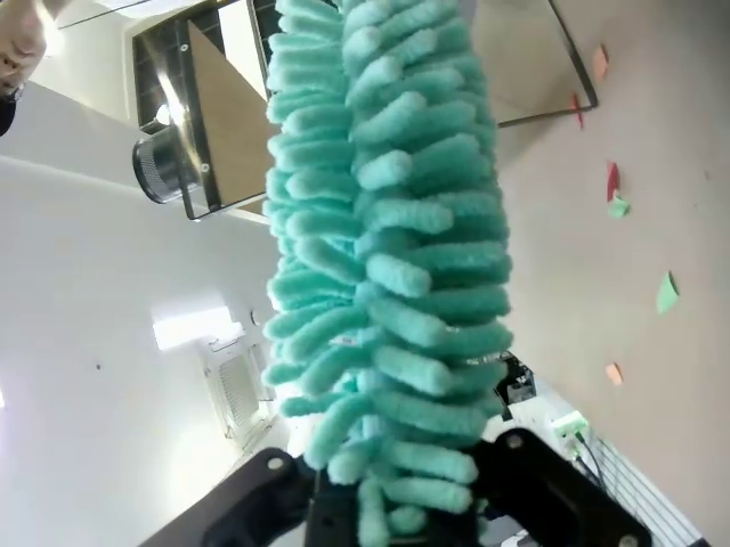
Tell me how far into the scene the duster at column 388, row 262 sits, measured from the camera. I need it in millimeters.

Approx. 100 mm

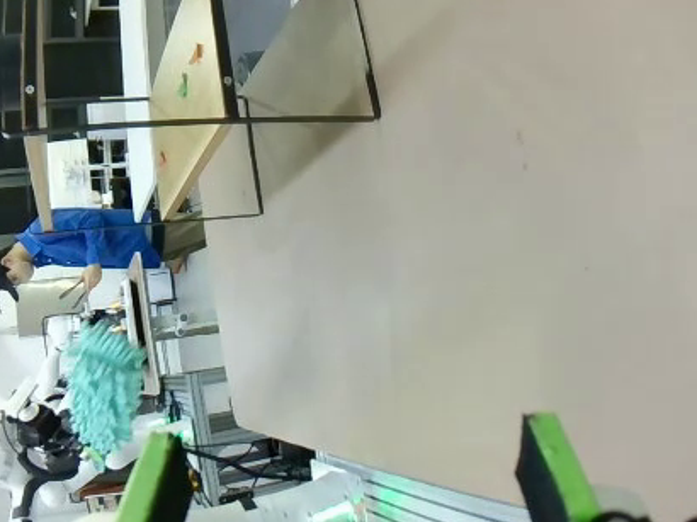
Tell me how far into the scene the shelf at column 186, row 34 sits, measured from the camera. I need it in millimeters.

Approx. 647 mm

